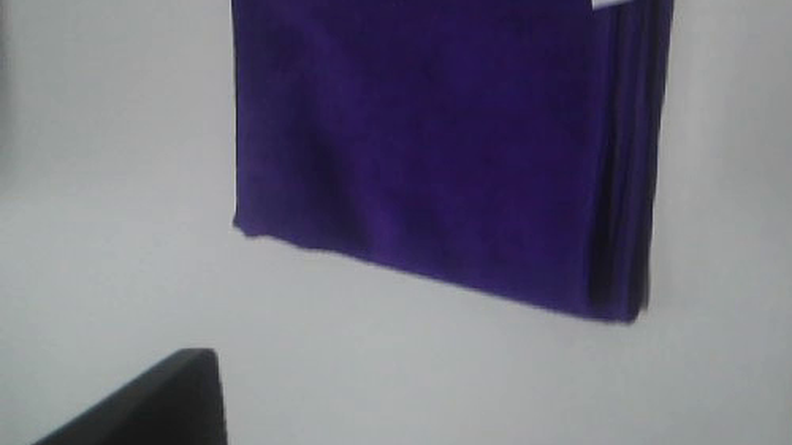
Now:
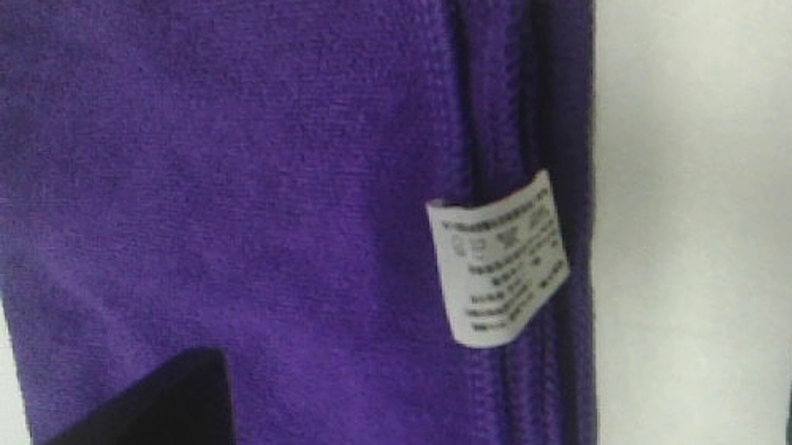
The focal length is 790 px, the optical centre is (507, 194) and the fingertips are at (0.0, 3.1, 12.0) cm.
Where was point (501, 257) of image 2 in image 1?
out of view
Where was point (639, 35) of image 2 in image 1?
out of view
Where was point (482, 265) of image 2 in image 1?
out of view
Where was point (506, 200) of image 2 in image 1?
out of view
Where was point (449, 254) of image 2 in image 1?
out of view
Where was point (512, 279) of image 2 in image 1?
out of view
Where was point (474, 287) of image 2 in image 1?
out of view
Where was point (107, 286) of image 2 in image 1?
[329, 16]
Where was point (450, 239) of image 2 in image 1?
out of view
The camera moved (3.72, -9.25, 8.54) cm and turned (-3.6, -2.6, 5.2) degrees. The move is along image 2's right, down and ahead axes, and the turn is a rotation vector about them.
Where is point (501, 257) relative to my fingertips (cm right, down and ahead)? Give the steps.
Same point in image 1: out of view, so can't triangulate
Depth ≈ 11.8 cm
Right of the camera = (x − centre x) × depth ÷ focal length = (501 − 507) × 11.8 ÷ 790 = -0.1 cm
Down from the camera = (y − centre y) × depth ÷ focal length = (257 − 194) × 11.8 ÷ 790 = 0.9 cm
Offset = (right, down, depth) − fingertips = (-0.1, 0.9, 11.8) − (0.0, 3.1, 12.0) = (-0.1, -2.2, -0.2) cm
Between the fingers? no
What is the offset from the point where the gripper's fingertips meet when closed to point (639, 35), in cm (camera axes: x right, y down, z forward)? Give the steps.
Same point in image 1: out of view, so can't triangulate
Depth ≈ 11.0 cm
Right of the camera = (x − centre x) × depth ÷ focal length = (639 − 507) × 11.0 ÷ 790 = 1.8 cm
Down from the camera = (y − centre y) × depth ÷ focal length = (35 − 194) × 11.0 ÷ 790 = -2.2 cm
Offset = (right, down, depth) − fingertips = (1.8, -2.2, 11.0) − (0.0, 3.1, 12.0) = (1.8, -5.3, -1.0) cm
Between the fingers? no
